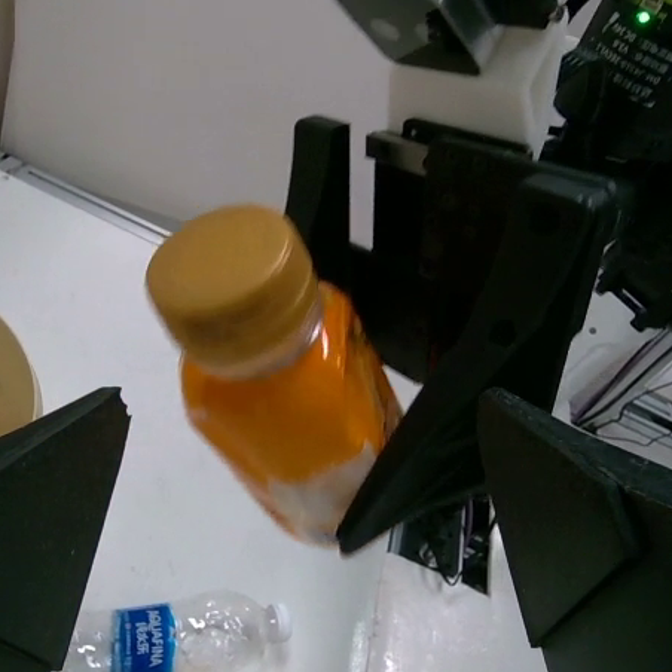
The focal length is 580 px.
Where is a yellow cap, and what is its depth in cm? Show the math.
Pixel: (231, 281)
Endpoints: (163, 319), (306, 247)
Size in the image = √((306 − 163)² + (319 − 247)²) = 160 px
True size ≈ 3.7 cm
Distance = focal length × true size ÷ size in the image = 580 × 3.7 ÷ 160 = 13.4 cm
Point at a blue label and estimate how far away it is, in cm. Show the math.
Pixel: (144, 631)
Endpoints: (115, 644), (174, 644)
Size in the image = 174 − 115 = 59 px
True size ≈ 4.4 cm
Distance = focal length × true size ÷ size in the image = 580 × 4.4 ÷ 59 = 43.3 cm
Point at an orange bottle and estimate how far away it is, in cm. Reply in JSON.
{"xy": [286, 390], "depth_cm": 14.6}
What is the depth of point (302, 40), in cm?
74.3
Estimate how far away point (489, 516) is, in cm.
73.2
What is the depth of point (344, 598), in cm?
58.5
